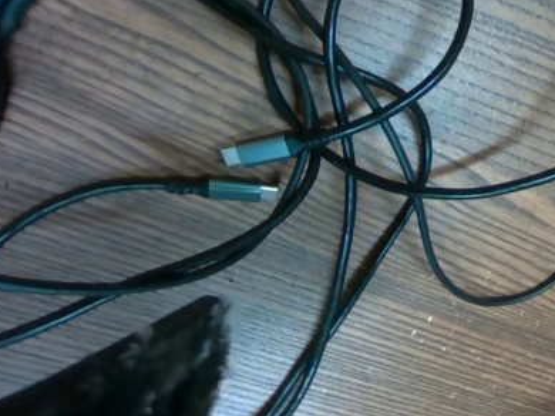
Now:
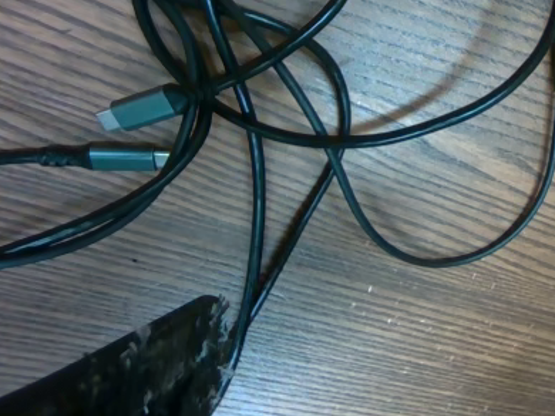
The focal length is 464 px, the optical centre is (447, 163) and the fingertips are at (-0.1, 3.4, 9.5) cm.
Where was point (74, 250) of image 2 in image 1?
[206, 275]
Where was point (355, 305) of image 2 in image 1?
[415, 333]
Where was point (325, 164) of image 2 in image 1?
[403, 204]
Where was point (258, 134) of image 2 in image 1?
[354, 177]
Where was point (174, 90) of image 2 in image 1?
[293, 136]
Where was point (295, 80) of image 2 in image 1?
[393, 131]
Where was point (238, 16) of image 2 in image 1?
[353, 74]
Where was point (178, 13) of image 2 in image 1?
[297, 64]
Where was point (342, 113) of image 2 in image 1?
[423, 159]
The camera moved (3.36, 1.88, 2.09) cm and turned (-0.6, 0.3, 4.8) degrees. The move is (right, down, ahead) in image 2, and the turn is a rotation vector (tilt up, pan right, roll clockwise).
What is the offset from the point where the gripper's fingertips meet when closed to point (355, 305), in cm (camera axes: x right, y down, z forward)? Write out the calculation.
In image 1: (415, 333)
Lens distortion: small
Without the rotation = (415, 333) rotated by (0.6, -0.3, -4.8) degrees = (427, 330)
Disparity in x = 427 − 355 = 72 px
Pixels from centre = 427 − 447 = -20 px
Depth = (focal length × move right − pixels from centre × move ahead) ÷ disparity = (464 × 3.36 − (-20) × 2.09) ÷ 72 = (1559.04 − (-41.8)) ÷ 72 = 1600.84 ÷ 72 = 22.2 cm
Right of the camera = (x − centre x) × depth ÷ focal length = (355 − 447) × 22.2 ÷ 464 = -4.4 cm
Down from the camera = (y − centre y) × depth ÷ focal length = (305 − 163) × 22.2 ÷ 464 = 6.8 cm
Offset = (right, down, depth) − fingertips = (-4.4, 6.8, 22.2) − (-0.1, 3.4, 9.5) = (-4.3, 3.4, 12.7) cm
Between the fingers? no
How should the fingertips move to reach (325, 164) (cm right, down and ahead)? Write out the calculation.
In image 1: (403, 204)
Lens distortion: small
Without the rotation = (403, 204) rotated by (0.6, -0.3, -4.8) degrees = (404, 203)
Disparity in x = 404 − 325 = 79 px
Pixels from centre = 404 − 447 = -43 px
Depth = (focal length × move right − pixels from centre × move ahead) ÷ disparity = (464 × 3.36 − (-43) × 2.09) ÷ 79 = (1559.04 − (-89.87)) ÷ 79 = 1648.91 ÷ 79 = 20.9 cm
Right of the camera = (x − centre x) × depth ÷ focal length = (325 − 447) × 20.9 ÷ 464 = -5.5 cm
Down from the camera = (y − centre y) × depth ÷ focal length = (164 − 163) × 20.9 ÷ 464 = 0.0 cm
Offset = (right, down, depth) − fingertips = (-5.5, 0.0, 20.9) − (-0.1, 3.4, 9.5) = (-5.4, -3.4, 11.4) cm
Between the fingers? no
